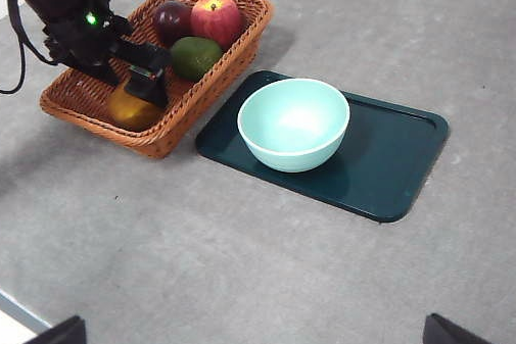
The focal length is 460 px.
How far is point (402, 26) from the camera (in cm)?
65.2
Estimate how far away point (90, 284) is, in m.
0.474
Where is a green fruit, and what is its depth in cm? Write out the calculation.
Pixel: (195, 54)
Edge pixels: (176, 73), (209, 39)
Apparent size = sqrt((209 - 176)^2 + (73 - 39)^2) = 47 px
Actual size: about 6.2 cm
Distance = focal length * actual size / apparent size = 460 * 6.2 / 47 = 60.7 cm
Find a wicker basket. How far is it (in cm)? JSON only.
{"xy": [75, 98], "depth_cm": 60.2}
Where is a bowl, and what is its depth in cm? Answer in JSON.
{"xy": [292, 123], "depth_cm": 54.7}
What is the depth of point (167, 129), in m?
0.512
